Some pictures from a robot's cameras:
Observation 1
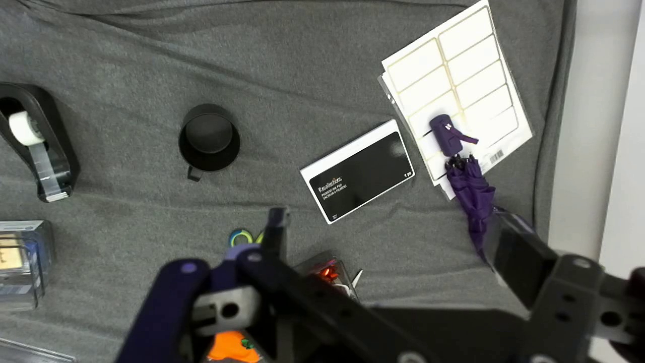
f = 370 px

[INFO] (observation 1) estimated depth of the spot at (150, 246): 24.7 inches
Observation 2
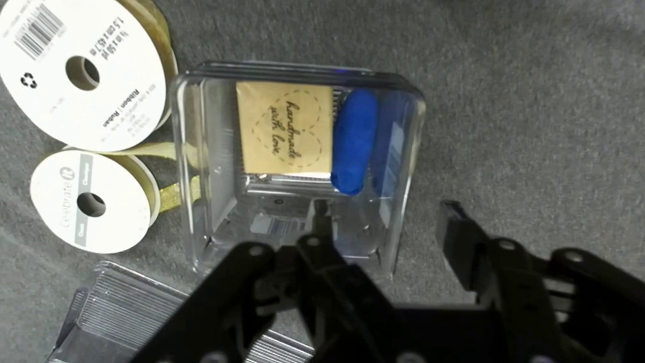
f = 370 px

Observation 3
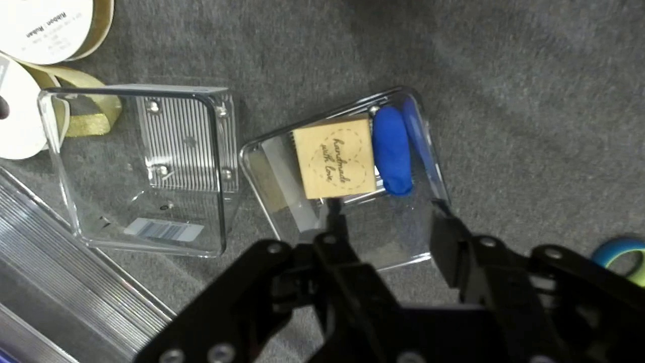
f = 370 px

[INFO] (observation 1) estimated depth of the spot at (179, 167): 23.4 inches
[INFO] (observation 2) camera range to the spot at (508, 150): 10.1 inches
